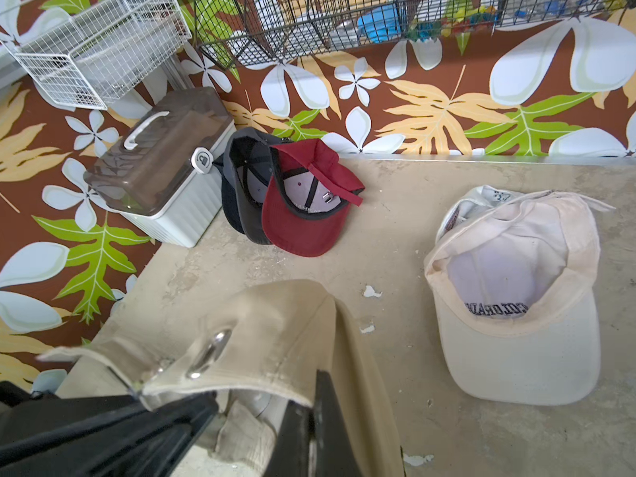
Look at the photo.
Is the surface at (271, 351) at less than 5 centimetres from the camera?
no
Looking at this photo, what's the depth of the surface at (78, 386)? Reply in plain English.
That's 51.5 centimetres.
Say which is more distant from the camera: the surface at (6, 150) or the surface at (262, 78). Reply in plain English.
The surface at (262, 78), by depth.
